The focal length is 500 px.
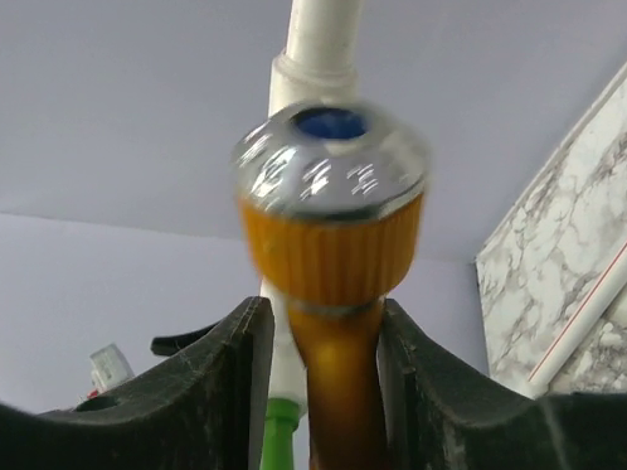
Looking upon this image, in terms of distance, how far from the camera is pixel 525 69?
59.3cm

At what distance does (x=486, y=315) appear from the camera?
0.85m

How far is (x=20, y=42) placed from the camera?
1.981 ft

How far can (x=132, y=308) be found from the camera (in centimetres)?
85.3

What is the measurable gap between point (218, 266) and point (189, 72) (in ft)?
1.28

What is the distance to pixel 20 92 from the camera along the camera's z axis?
67.2 cm

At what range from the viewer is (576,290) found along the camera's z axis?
1.983ft

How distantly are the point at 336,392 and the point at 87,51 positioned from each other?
61.5 cm

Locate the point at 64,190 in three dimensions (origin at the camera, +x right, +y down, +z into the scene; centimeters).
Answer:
(-41.5, -7.3, 84.8)

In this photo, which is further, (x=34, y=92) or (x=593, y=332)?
(x=34, y=92)

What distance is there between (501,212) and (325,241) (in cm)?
80.0

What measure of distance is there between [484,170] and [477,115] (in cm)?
12.0

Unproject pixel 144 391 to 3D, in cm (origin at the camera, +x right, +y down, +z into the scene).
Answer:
(-2.8, 2.6, 8.2)

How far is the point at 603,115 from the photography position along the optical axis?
596mm

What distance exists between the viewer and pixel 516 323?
2.435 ft

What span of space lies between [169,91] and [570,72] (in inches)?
19.90

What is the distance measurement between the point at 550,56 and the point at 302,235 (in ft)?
1.92

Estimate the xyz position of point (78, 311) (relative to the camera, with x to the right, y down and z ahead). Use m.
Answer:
(-0.390, 0.128, 0.838)

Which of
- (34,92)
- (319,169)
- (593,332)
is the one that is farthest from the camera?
(34,92)

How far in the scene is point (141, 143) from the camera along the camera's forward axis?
740 mm

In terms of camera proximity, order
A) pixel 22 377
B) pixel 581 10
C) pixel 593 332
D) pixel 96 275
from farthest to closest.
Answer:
pixel 96 275
pixel 22 377
pixel 593 332
pixel 581 10

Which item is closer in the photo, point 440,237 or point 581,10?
point 581,10

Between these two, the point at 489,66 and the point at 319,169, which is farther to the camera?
the point at 489,66
